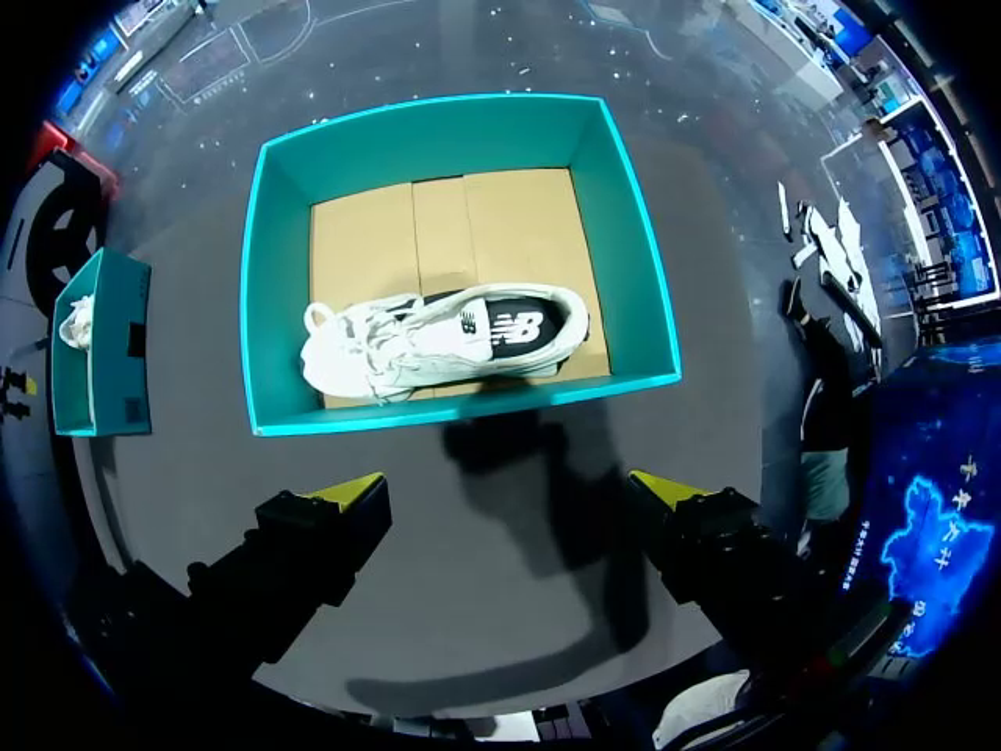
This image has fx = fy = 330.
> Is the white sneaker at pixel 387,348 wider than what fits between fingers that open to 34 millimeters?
Yes.
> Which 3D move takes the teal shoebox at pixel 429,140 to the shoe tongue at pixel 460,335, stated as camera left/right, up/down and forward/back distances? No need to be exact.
48 millimeters right; 223 millimeters down; 30 millimeters back.
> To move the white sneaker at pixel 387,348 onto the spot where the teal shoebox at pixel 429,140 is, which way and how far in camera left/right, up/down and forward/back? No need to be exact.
20 millimeters right; 232 millimeters up; 21 millimeters forward.
